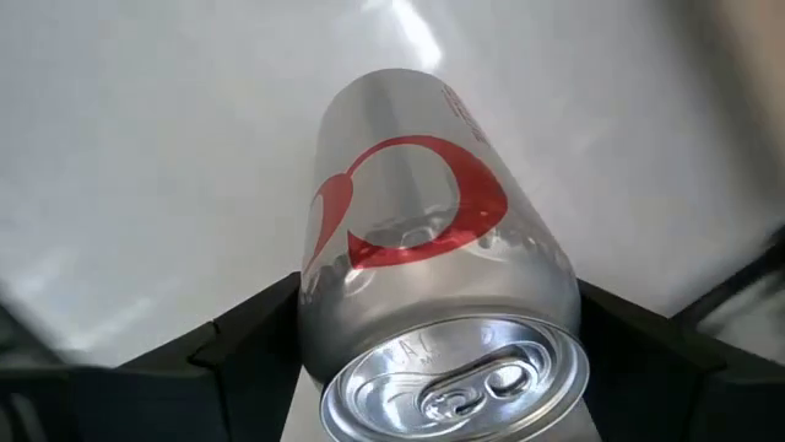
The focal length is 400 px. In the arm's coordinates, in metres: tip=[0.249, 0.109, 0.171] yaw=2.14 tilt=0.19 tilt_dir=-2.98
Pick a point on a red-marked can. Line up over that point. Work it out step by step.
Red-marked can: pixel (428, 295)
Spot straight below the gripper: (435, 289)
Offset right in the picture ≈ -0.009 m
Offset up in the picture ≈ 0.013 m
Picture right, in the arm's axes = (cos(yaw), sin(yaw)) = (cos(2.14), sin(2.14)) = (-0.539, 0.842)
Picture up, in the arm's axes = (-sin(yaw), cos(yaw)) = (-0.842, -0.539)
Move = offset right × picture right + offset up × picture up = -0.009 × (-0.539, 0.842) + 0.013 × (-0.842, -0.539) = (-0.006, -0.015) m
New position = tip + move = (0.249, 0.109) + (-0.006, -0.015) = (0.243, 0.094) m
Length of the move = √((-0.006)² + (-0.015)²) = 0.016 m
Already lined up (within 0.02 m)? 0.016 < 0.02, so yes
